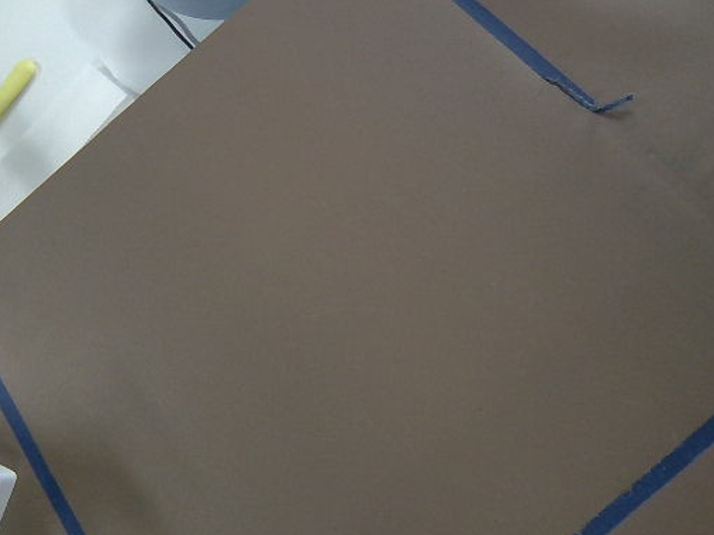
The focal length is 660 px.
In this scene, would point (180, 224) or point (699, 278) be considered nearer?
point (699, 278)

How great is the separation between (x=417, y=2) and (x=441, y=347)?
0.747ft

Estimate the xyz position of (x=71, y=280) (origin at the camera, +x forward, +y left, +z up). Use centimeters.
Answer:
(44.7, 19.3, -0.9)

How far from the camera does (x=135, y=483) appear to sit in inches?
15.70

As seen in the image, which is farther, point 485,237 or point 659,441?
point 485,237

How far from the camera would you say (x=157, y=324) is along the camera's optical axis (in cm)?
42.2

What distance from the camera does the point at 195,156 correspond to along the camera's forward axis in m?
0.446

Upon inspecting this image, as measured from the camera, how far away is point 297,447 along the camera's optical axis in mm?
378

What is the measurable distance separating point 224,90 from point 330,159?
0.097 m

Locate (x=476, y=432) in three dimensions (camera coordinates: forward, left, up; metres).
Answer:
(0.354, -0.065, -0.090)

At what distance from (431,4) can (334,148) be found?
114 mm

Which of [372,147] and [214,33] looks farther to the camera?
[214,33]

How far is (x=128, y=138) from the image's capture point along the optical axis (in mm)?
464

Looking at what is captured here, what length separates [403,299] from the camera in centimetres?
38.4

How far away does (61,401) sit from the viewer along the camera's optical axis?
0.426 metres

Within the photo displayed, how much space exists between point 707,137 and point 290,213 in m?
0.247

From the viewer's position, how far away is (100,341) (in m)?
0.430

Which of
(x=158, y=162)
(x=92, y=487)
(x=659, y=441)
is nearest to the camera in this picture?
(x=659, y=441)

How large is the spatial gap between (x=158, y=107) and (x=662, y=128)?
0.328 m

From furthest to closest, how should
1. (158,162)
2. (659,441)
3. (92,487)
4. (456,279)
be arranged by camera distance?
(158,162) → (92,487) → (456,279) → (659,441)

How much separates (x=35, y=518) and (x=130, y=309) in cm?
14.1

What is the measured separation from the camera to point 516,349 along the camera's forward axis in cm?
36.0

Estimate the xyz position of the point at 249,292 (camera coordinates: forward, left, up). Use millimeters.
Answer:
(410, 67, -15)
